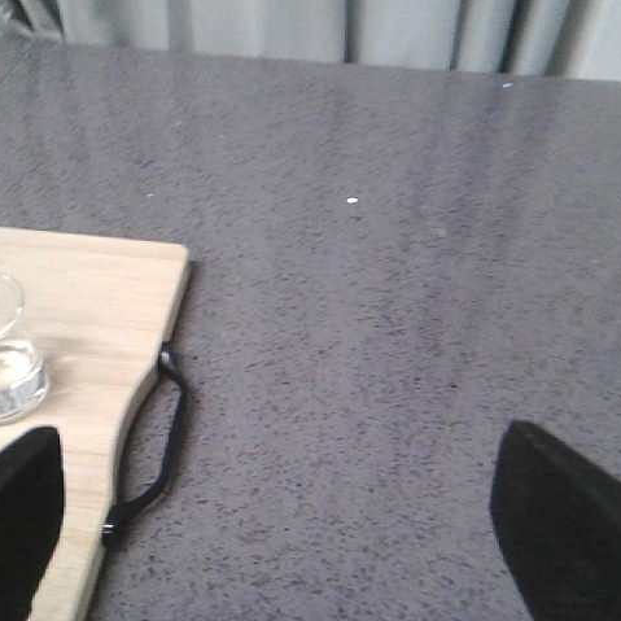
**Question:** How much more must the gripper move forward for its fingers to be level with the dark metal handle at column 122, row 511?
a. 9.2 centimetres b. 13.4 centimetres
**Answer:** b.

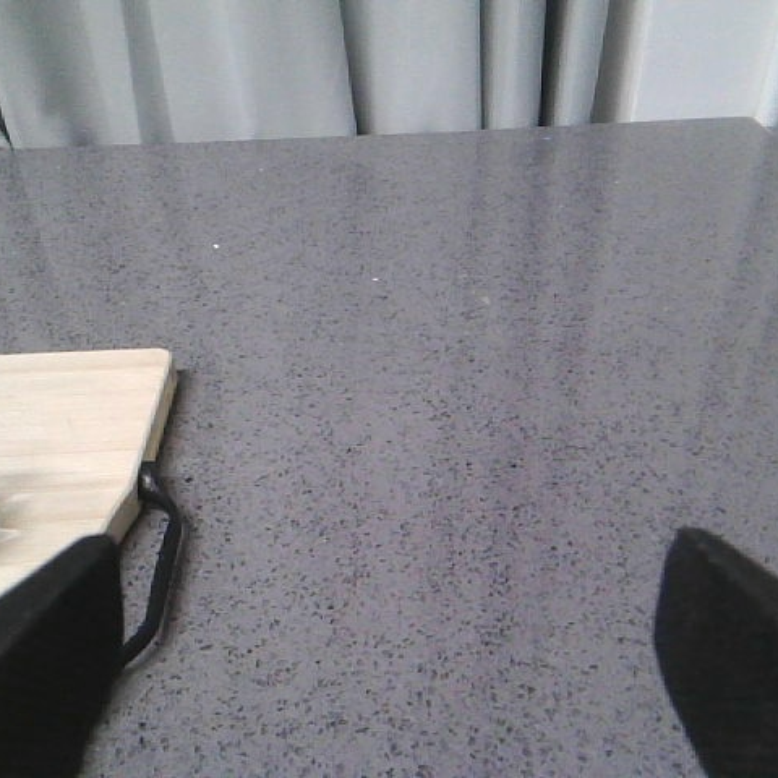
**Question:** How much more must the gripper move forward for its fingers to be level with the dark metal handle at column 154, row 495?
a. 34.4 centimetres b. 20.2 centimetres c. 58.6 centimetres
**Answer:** b.

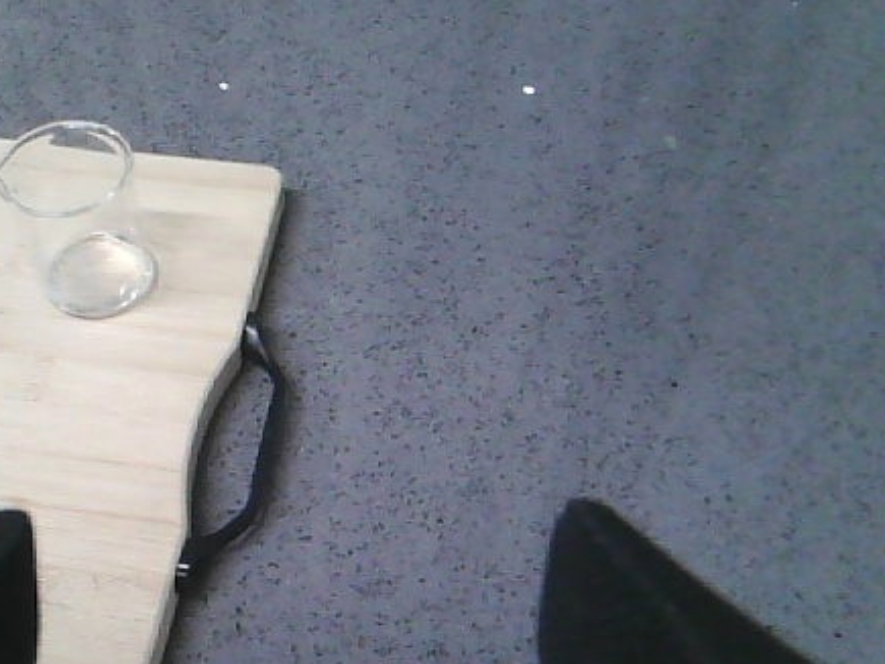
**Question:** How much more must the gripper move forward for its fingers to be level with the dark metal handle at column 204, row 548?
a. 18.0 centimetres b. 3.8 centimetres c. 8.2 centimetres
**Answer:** a.

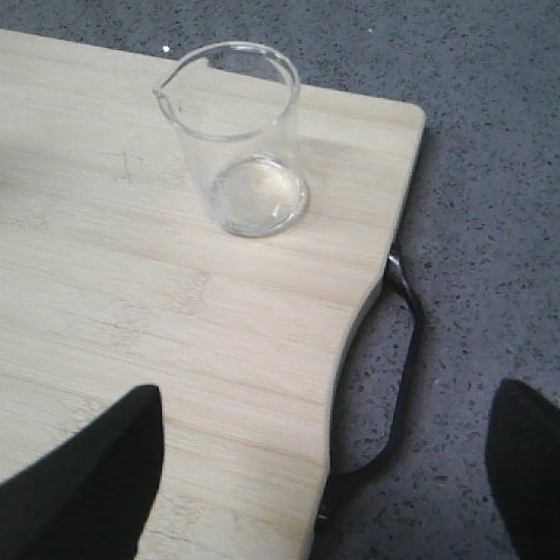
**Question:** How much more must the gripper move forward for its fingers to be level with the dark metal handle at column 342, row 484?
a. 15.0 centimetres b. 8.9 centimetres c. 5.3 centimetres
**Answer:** c.

